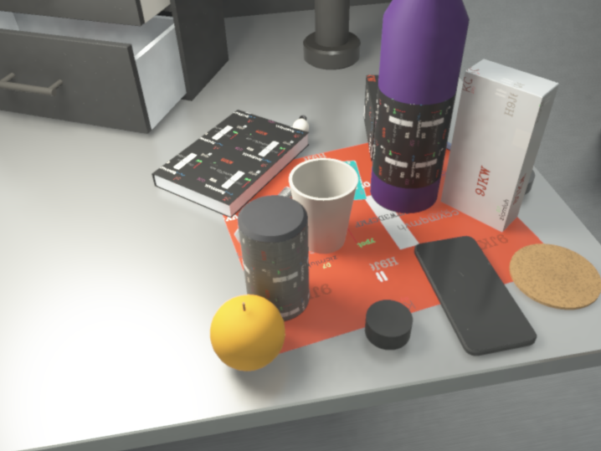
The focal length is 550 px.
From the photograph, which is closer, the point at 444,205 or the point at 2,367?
the point at 2,367

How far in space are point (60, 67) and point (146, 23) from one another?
0.169m

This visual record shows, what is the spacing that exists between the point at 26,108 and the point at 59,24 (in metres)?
0.177

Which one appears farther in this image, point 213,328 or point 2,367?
point 2,367

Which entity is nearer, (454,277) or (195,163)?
(454,277)

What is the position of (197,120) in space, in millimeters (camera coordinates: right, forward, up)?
(-164, 873, 168)

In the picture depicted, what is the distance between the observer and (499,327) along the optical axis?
21.72 inches

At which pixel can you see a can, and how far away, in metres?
[276, 253], 0.501 metres

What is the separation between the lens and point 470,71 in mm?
584

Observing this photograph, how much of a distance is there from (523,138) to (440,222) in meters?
0.147

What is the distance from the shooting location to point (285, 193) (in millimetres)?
699

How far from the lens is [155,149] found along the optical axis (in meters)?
0.814

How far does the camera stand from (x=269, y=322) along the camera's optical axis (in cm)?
50.1

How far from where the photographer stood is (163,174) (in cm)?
73.1

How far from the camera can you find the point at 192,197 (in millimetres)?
718

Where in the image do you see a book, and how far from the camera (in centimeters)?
[231, 162], 74.7 centimeters

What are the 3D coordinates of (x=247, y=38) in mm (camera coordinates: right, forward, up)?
(-107, 1097, 374)

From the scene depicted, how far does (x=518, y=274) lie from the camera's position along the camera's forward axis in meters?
0.609

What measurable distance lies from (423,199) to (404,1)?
0.241 meters

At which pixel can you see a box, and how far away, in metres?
(495, 141), 0.605 metres

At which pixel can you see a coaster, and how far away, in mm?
(555,276), 605 mm
